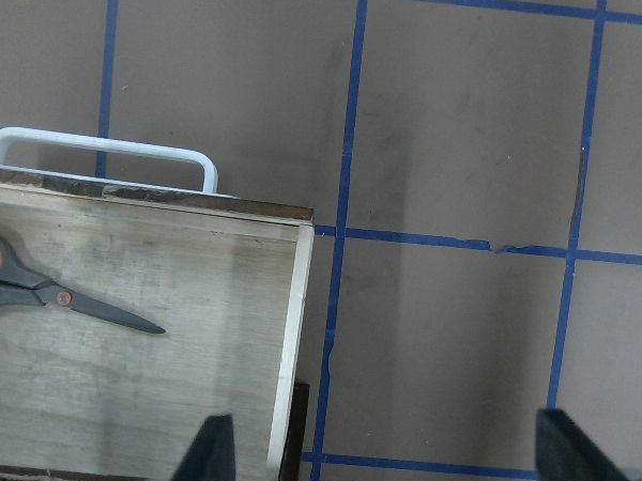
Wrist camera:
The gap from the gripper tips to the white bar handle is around 34 centimetres.
